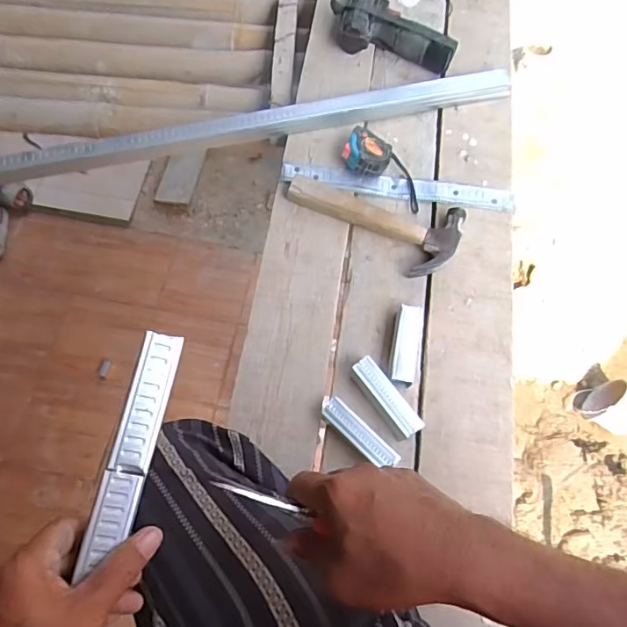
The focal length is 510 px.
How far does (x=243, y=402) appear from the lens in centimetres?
63.0

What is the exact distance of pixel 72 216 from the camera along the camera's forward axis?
242.1 cm

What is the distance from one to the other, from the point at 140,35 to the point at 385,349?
2.676 ft

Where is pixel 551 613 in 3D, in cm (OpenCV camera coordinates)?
(13.3, 16.8, 28.4)

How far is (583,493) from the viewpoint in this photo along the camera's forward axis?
2.167 metres

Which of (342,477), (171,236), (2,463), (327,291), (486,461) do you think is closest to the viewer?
(342,477)

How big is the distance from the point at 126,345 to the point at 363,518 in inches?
83.83

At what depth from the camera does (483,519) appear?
0.325 meters

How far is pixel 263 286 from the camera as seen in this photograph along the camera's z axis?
0.693 metres

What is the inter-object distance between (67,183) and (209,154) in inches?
28.74

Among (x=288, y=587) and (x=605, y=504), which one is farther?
(x=605, y=504)

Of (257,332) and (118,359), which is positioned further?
(118,359)

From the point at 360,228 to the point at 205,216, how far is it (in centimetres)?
188.6

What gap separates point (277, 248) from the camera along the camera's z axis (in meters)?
0.715

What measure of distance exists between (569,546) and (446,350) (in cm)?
186.9

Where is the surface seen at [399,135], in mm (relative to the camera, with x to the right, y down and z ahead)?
(138, -284, 811)

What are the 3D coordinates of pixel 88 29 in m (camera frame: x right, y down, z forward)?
(-0.448, -0.565, 1.010)

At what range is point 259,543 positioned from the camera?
0.463 meters

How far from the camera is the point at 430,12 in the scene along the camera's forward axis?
925 mm

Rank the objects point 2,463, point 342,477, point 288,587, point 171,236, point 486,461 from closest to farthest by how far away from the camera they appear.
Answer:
point 342,477 → point 288,587 → point 486,461 → point 2,463 → point 171,236

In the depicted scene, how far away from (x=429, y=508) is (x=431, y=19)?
89.7 centimetres

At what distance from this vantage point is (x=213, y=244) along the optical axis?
2.465 metres
